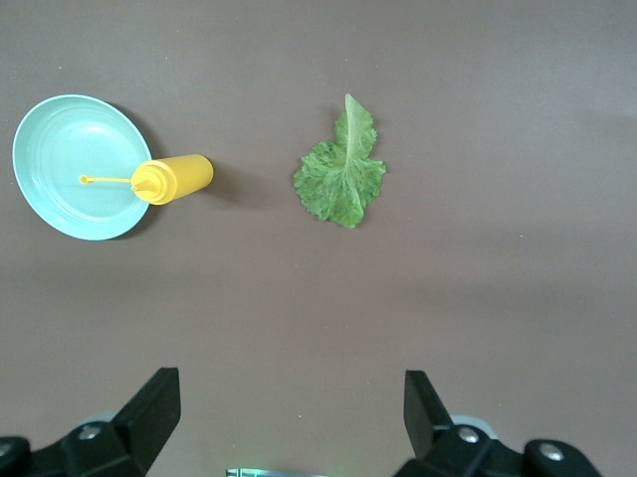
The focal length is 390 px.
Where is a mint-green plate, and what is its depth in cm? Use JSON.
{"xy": [72, 136], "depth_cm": 53.3}
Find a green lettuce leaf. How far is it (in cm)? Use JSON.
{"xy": [336, 181], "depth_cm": 52.6}
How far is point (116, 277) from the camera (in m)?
0.59
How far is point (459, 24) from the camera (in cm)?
48.1
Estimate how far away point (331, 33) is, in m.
0.49
